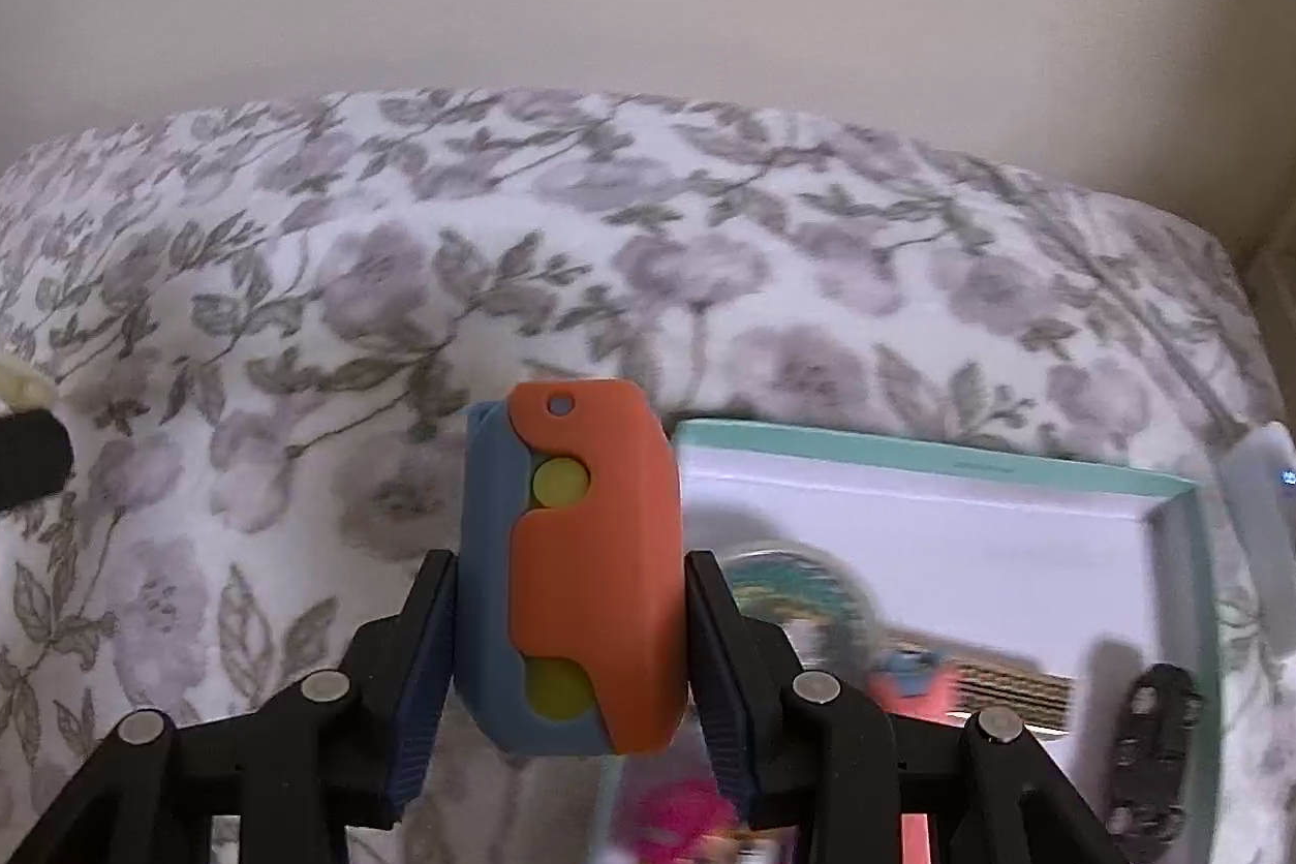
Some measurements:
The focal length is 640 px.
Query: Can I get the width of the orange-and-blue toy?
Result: About 0.039 m
